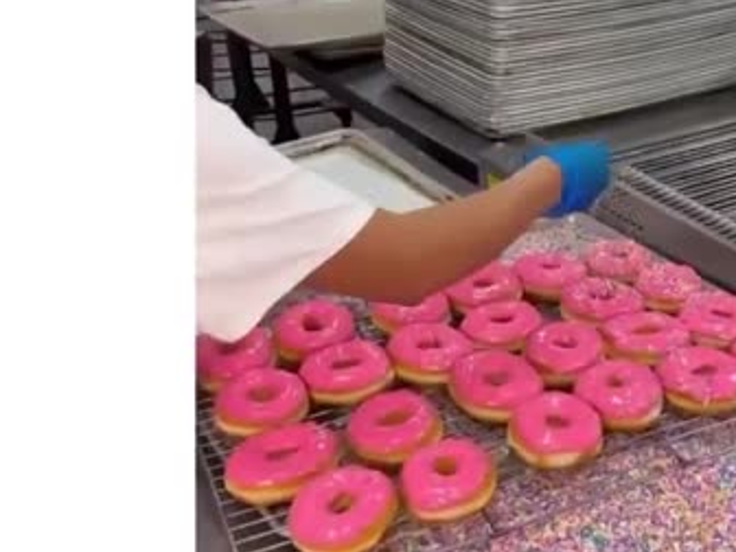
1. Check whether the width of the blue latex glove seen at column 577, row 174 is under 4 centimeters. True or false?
false
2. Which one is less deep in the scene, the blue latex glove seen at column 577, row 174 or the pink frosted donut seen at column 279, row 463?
the pink frosted donut
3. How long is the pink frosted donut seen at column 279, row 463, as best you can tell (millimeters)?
100 millimeters
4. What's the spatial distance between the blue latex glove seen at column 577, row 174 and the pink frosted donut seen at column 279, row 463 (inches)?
22 inches
